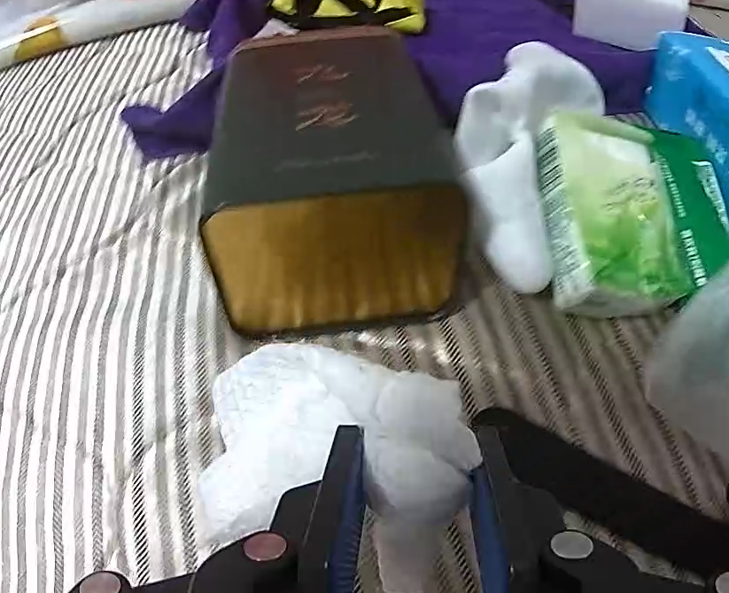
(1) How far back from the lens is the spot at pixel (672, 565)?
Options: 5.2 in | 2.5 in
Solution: 5.2 in
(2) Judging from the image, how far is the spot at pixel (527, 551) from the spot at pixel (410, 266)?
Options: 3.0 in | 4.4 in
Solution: 4.4 in
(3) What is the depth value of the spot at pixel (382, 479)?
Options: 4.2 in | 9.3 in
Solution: 4.2 in
